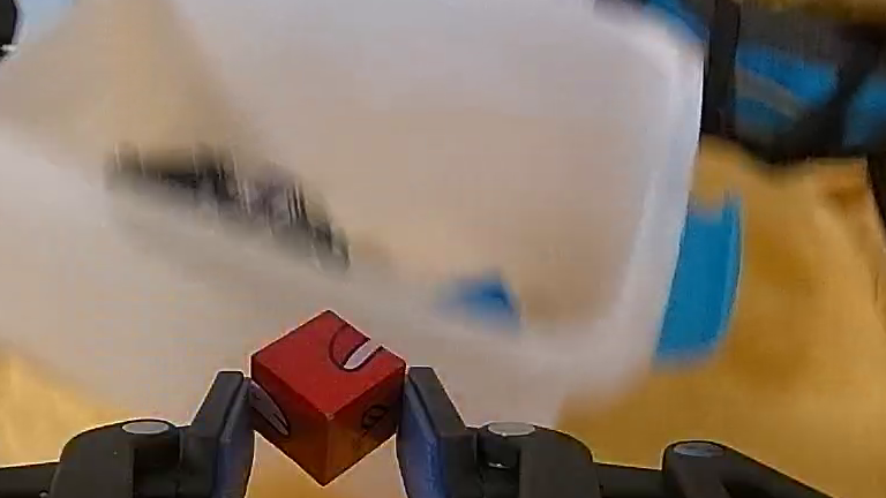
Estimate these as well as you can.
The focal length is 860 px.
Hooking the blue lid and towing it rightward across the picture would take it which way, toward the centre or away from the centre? Away from the centre
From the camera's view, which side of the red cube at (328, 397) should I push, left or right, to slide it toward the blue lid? Left
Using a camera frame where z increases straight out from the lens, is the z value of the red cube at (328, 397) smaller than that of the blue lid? Yes
